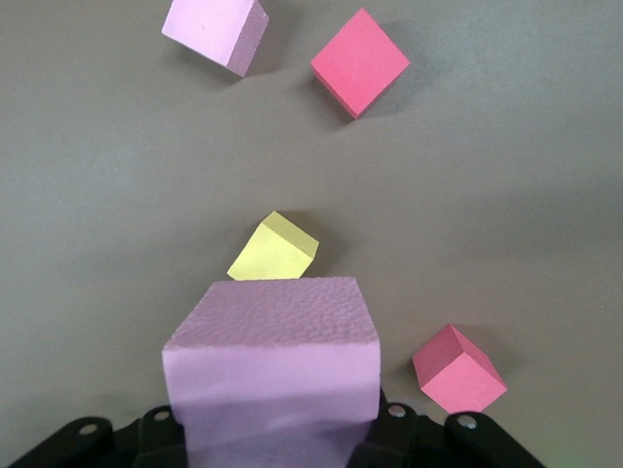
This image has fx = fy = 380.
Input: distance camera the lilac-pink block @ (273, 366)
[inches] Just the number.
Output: 3.9
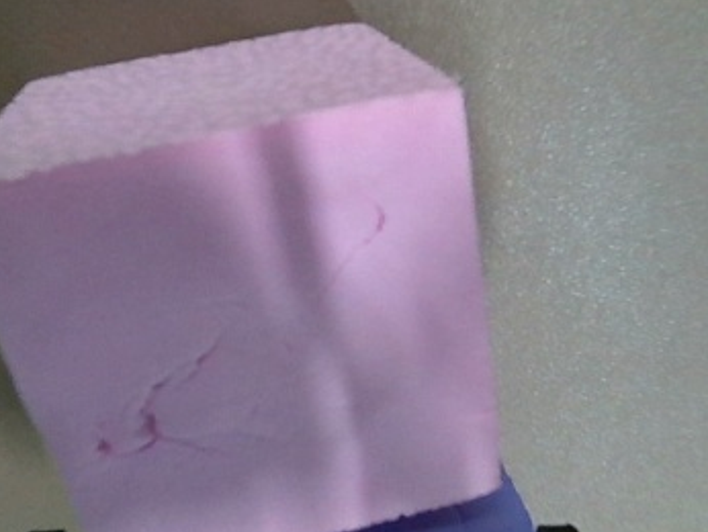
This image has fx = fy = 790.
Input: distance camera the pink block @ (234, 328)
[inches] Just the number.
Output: 4.0
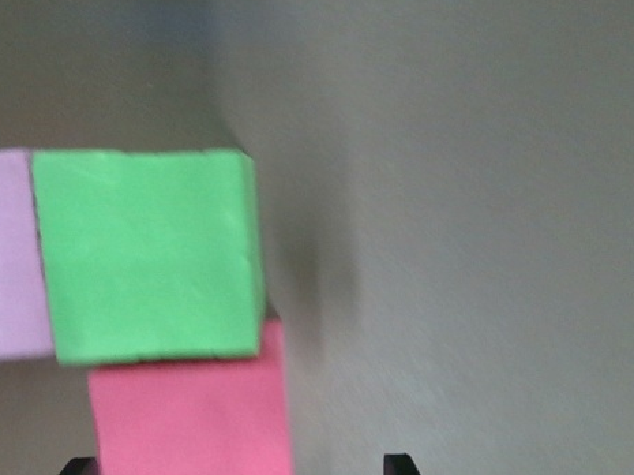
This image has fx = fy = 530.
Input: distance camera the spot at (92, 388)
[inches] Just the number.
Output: 5.8
